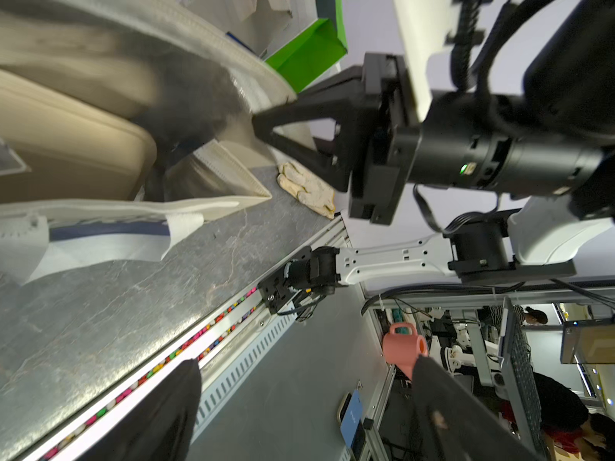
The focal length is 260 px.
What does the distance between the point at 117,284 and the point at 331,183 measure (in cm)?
32.3

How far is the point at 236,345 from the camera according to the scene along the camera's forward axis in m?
0.457

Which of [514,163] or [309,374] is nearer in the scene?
[514,163]

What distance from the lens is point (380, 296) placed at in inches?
32.37

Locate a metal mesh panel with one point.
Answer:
(520,379)

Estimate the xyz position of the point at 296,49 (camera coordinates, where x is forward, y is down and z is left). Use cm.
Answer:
(35.1, -23.2, 1.5)

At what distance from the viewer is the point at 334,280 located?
46.7cm

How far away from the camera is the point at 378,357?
0.876m

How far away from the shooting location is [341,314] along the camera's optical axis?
745 millimetres

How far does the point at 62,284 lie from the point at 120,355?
10.6 cm

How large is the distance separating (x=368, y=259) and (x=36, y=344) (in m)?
0.430

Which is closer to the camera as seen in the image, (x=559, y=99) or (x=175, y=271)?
(x=559, y=99)

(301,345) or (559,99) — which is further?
(301,345)

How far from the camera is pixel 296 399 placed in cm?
54.6

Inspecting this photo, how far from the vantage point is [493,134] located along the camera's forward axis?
134 mm

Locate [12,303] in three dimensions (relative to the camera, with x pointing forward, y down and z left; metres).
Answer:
(0.258, 0.070, 0.302)

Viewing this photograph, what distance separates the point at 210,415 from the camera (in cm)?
39.8

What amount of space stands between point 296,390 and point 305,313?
148 mm
